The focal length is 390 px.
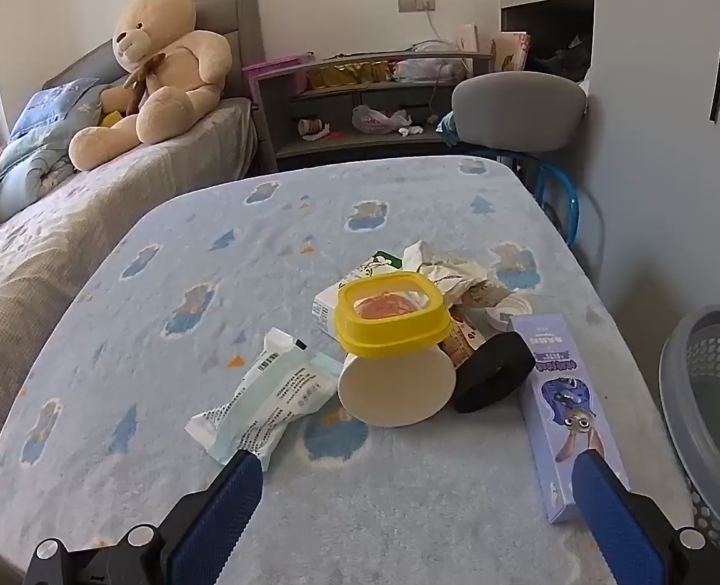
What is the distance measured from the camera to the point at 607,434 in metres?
0.179

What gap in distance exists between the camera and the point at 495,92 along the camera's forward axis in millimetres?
799

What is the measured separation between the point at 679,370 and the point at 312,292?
333mm

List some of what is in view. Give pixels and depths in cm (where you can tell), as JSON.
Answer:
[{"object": "white lid", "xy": [508, 310]}, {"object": "long purple cartoon box", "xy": [567, 412], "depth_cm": 19.7}, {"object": "pale green wrapped packet", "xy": [264, 402], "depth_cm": 24.3}, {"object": "tipped cream cup", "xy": [396, 386], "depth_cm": 22.7}, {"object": "small white carton", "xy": [330, 310]}, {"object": "cluttered table", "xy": [415, 555], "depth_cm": 17.5}]

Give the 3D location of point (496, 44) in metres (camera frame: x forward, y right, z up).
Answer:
(1.494, 0.584, 1.235)

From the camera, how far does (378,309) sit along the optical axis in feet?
0.749

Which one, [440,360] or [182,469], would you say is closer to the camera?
[440,360]

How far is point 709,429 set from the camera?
0.302m

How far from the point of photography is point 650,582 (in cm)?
4.4

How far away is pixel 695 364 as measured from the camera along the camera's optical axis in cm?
28.1

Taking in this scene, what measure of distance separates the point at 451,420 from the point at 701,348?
283 mm

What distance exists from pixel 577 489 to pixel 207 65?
5.472 ft

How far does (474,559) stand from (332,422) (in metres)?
0.134

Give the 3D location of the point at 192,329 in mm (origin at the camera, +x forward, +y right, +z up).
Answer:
(368, -172, -32)

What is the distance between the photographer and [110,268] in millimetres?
531

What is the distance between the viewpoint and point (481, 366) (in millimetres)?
223

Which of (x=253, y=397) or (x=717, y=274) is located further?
(x=717, y=274)

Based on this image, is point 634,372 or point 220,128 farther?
point 220,128
